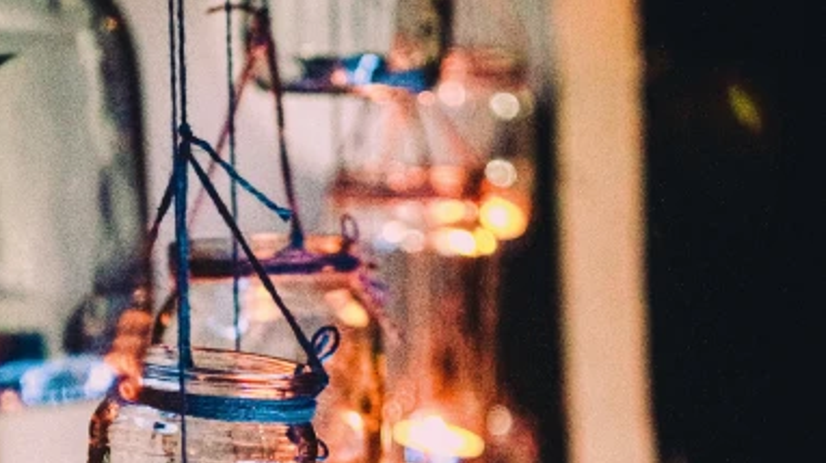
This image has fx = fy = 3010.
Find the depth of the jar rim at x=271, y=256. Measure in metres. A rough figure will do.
about 1.02 m
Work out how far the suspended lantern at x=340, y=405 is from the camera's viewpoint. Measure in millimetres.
about 1068 mm
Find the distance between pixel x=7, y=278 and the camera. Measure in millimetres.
about 1066 mm
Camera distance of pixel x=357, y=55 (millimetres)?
about 1125 mm
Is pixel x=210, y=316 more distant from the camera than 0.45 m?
yep
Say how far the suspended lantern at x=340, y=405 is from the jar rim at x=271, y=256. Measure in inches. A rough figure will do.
about 3 in
